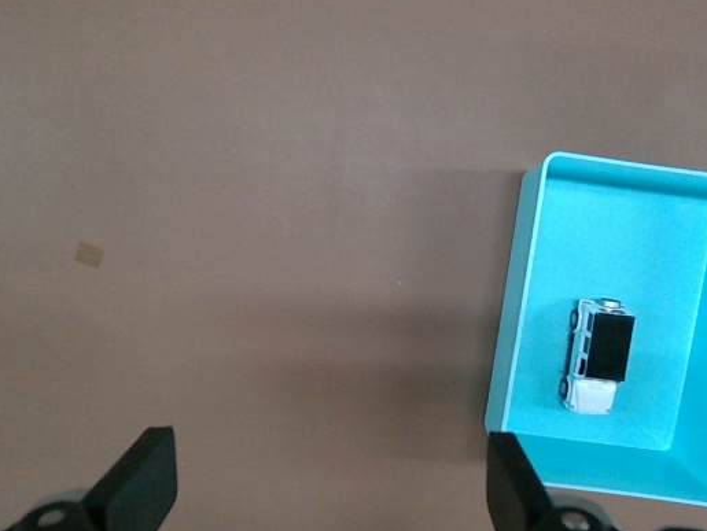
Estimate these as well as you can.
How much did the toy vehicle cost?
The photo doesn't show its price, so I can't tell.
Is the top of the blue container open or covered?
The top of the blue container is open.
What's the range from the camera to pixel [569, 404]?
57.4 cm.
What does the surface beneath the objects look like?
A plain, smooth brownish surface
